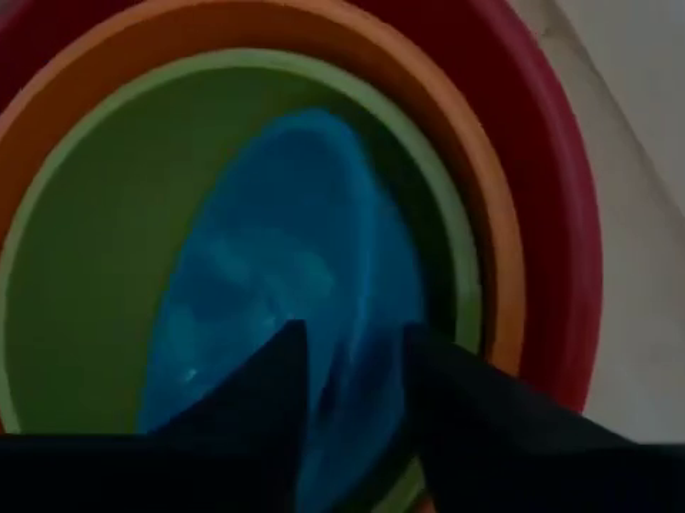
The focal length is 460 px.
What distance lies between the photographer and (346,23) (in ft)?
0.473

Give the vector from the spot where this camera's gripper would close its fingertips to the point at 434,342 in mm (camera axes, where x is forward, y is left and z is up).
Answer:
(-17, -15, 2)

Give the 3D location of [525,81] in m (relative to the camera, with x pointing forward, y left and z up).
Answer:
(0.118, -0.045, 0.043)

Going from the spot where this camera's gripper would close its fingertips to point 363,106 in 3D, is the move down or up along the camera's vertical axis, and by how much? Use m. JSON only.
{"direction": "up", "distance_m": 0.067}

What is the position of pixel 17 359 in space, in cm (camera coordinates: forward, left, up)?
(15.3, 11.3, -3.6)

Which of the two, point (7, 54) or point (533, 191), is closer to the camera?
point (533, 191)

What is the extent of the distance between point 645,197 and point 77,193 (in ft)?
0.769

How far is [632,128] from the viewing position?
0.215 meters

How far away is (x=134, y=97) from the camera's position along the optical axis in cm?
16.0

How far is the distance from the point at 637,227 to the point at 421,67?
13.3 cm

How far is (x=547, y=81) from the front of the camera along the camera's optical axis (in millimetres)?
116

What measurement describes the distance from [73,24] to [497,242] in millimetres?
162

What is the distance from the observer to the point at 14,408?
0.148m

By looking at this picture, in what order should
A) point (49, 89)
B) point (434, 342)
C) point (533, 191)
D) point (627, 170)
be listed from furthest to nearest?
point (627, 170)
point (49, 89)
point (533, 191)
point (434, 342)

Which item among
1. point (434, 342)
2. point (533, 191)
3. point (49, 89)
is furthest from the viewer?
point (49, 89)

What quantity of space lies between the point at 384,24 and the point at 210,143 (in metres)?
0.077

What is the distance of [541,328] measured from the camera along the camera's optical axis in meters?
0.116

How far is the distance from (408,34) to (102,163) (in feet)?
0.386

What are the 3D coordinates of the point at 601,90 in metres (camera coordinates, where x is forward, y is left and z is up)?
(0.221, -0.119, 0.077)

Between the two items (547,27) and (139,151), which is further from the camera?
(547,27)

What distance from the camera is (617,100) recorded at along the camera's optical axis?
0.218 metres

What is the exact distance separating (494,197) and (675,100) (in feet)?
0.487

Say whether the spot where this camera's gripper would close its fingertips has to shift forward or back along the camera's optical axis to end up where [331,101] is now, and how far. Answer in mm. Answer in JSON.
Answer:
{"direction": "forward", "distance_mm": 46}

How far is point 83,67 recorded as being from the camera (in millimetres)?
154

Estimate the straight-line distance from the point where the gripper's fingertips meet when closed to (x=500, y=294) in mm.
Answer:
39

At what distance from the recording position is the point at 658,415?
194mm

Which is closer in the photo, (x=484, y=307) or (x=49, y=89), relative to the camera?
(x=484, y=307)
